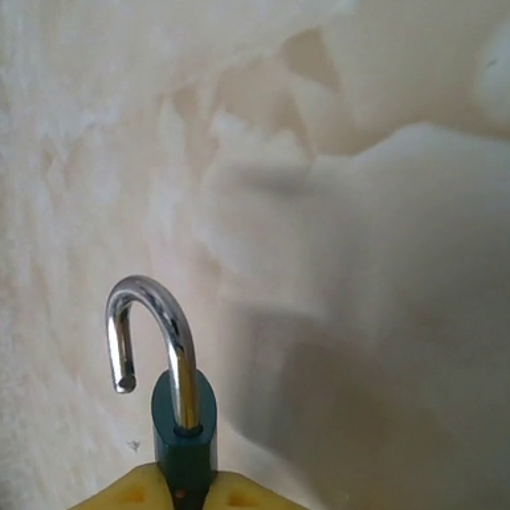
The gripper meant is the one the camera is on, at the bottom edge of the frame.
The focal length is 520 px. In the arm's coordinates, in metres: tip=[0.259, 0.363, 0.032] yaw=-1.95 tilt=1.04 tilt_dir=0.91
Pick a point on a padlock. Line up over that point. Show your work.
Padlock: at (183, 437)
Going straight down, the gripper lands at: (278, 469)
Gap right in the picture ≈ 0.003 m
Gap up in the picture ≈ 0.014 m
Picture right, in the arm's axes = (cos(yaw), sin(yaw)) = (cos(-1.95), sin(-1.95)) = (-0.370, -0.929)
Picture up, in the arm's axes = (-sin(yaw), cos(yaw)) = (0.929, -0.370)
Move = gap right × picture right + gap up × picture up = 0.003 × (-0.370, -0.929) + 0.014 × (0.929, -0.370) = (0.012, -0.008) m
Target = tip + move = (0.259, 0.363) + (0.012, -0.008) = (0.271, 0.355) m
Length of the move = √(0.012² + (-0.008)²) = 0.014 m
Lined up before moving (within 0.02 m)? 0.014 < 0.02, so yes
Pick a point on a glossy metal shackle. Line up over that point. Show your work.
Glossy metal shackle: at (183, 363)
Going straight down, the gripper lands at: (278, 469)
Gap right in the picture ≈ 0.003 m
Gap up in the picture ≈ 0.027 m
Picture right, in the arm's axes = (cos(yaw), sin(yaw)) = (cos(-1.95), sin(-1.95)) = (-0.370, -0.929)
Picture up, in the arm's axes = (-sin(yaw), cos(yaw)) = (0.929, -0.370)
Move = gap right × picture right + gap up × picture up = 0.003 × (-0.370, -0.929) + 0.027 × (0.929, -0.370) = (0.024, -0.013) m
Target = tip + move = (0.259, 0.363) + (0.024, -0.013) = (0.283, 0.350) m
Length of the move = √(0.024² + (-0.013)²) = 0.027 m
Lined up before moving (within 0.02 m)? 0.027 ≥ 0.02, so no
